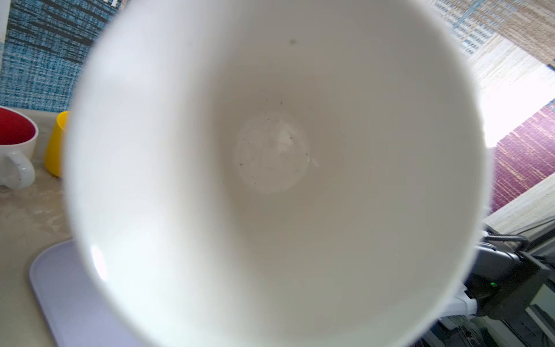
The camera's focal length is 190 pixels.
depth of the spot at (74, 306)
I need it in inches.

10.1 in

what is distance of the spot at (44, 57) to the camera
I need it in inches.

15.6 in

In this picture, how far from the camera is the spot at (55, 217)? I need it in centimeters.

31.0 cm

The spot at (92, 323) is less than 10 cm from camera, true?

No

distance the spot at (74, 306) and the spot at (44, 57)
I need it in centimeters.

45.7 cm

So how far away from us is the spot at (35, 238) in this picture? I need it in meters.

0.278 m

